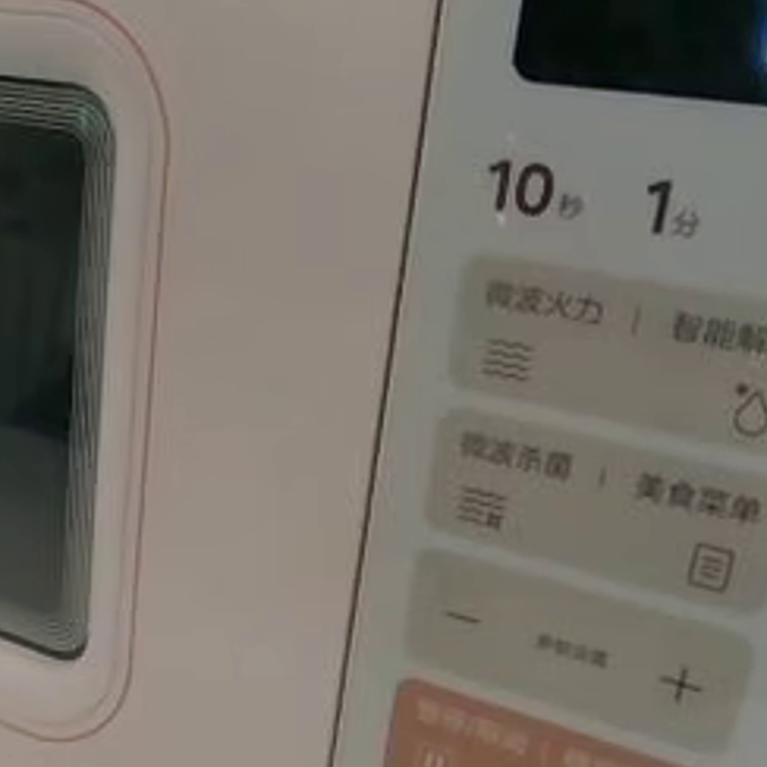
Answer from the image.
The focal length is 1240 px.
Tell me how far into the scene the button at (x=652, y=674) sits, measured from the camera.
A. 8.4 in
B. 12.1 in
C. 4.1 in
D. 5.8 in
A
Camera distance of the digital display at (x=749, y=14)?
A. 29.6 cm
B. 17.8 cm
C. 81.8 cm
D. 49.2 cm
B
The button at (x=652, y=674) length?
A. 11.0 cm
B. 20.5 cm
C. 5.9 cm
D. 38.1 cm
C
